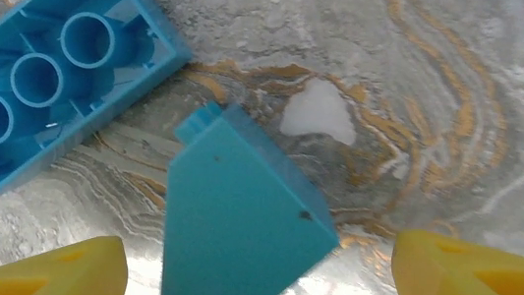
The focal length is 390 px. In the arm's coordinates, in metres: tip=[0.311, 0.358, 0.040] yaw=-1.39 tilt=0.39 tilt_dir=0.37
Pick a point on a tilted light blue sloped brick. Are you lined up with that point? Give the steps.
Tilted light blue sloped brick: at (234, 228)
Spot straight below the gripper: (259, 251)
Offset right in the image ~ -0.004 m
Offset up in the image ~ 0.010 m
Image right, in the arm's axes = (cos(yaw), sin(yaw)) = (cos(-1.39), sin(-1.39)) = (0.180, -0.984)
Image up, in the arm's axes = (-sin(yaw), cos(yaw)) = (0.984, 0.180)
Move = offset right * image right + offset up * image up = -0.004 * (0.180, -0.984) + 0.010 * (0.984, 0.180) = (0.009, 0.006) m
Target = tip + move = (0.311, 0.358) + (0.009, 0.006) = (0.320, 0.364) m
Length of the move = sqrt(0.009**2 + 0.006**2) = 0.011 m
Lined up (within 0.02 m)? 0.011 < 0.02, so yes
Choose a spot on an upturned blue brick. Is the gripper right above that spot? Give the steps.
Upturned blue brick: at (47, 71)
Spot straight below the gripper: (259, 251)
Offset right in the image ~ -0.052 m
Offset up in the image ~ 0.045 m
Image right, in the arm's axes = (cos(yaw), sin(yaw)) = (cos(-1.39), sin(-1.39)) = (0.180, -0.984)
Image up, in the arm's axes = (-sin(yaw), cos(yaw)) = (0.984, 0.180)
Move = offset right * image right + offset up * image up = -0.052 * (0.180, -0.984) + 0.045 * (0.984, 0.180) = (0.035, 0.059) m
Target = tip + move = (0.311, 0.358) + (0.035, 0.059) = (0.346, 0.417) m
Length of the move = sqrt(0.035**2 + 0.059**2) = 0.069 m
Lined up (within 0.02 m)? 0.069 >= 0.02, so no
